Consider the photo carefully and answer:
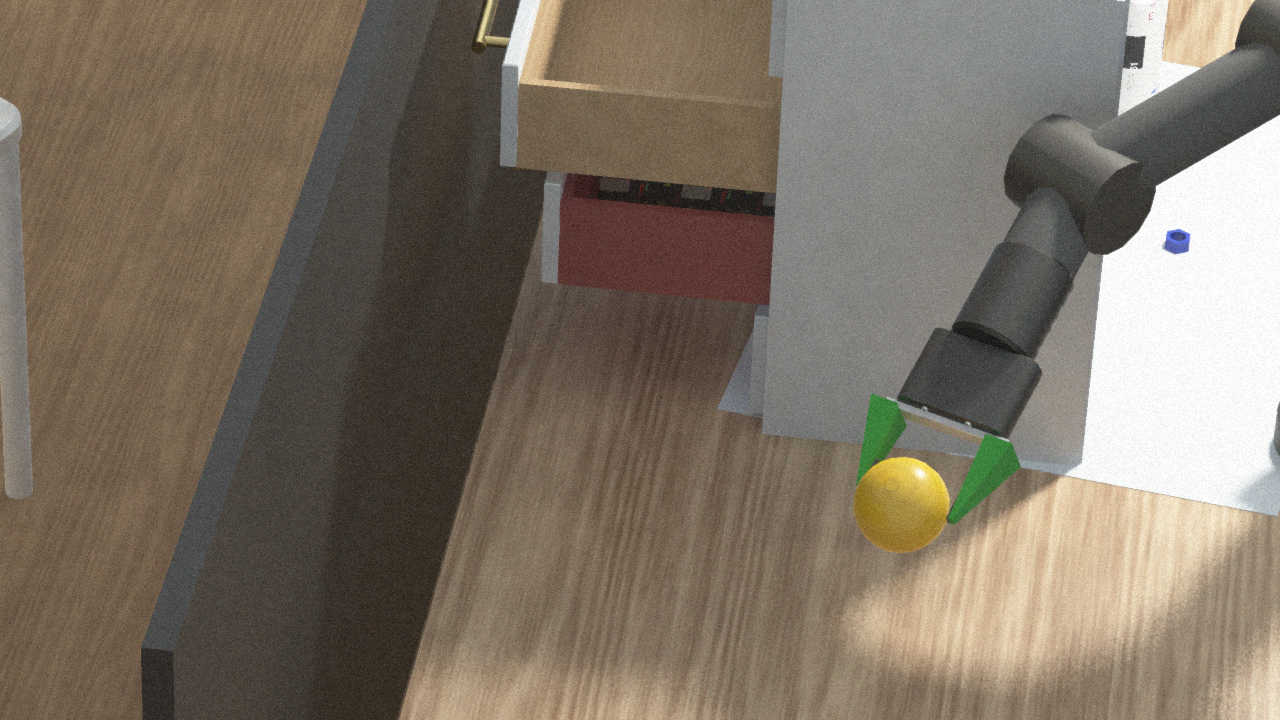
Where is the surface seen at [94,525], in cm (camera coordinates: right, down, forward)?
(-55.5, 16.8, 544.2)

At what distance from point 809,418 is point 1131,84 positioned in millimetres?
500

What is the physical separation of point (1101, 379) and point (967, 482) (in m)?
0.459

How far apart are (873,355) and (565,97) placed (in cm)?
30.6

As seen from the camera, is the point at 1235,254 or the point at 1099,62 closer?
the point at 1099,62

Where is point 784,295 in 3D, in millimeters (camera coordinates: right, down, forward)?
(107, -48, 3944)

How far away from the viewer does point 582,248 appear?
12.992ft

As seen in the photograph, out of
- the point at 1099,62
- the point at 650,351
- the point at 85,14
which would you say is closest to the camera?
the point at 1099,62

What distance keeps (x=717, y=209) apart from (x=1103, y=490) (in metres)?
0.362

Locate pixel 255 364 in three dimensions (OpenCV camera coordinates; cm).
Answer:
(-24.9, 0.3, 346.9)

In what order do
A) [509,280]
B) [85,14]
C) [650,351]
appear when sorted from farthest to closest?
1. [85,14]
2. [509,280]
3. [650,351]

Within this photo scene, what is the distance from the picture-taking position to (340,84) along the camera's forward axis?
3740 millimetres

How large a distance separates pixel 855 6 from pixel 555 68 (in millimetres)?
323

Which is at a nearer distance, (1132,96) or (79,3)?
(1132,96)

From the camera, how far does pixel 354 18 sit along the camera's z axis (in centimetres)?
623.4

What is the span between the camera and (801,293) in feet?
12.932

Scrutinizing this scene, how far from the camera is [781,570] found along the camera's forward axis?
3.889m

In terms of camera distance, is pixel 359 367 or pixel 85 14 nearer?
pixel 359 367

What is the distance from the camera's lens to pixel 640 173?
391.4cm

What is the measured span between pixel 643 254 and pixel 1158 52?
58.3cm

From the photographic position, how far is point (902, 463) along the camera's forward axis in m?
3.652

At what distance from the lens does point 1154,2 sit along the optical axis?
4.290 metres

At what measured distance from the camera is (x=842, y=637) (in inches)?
150.74
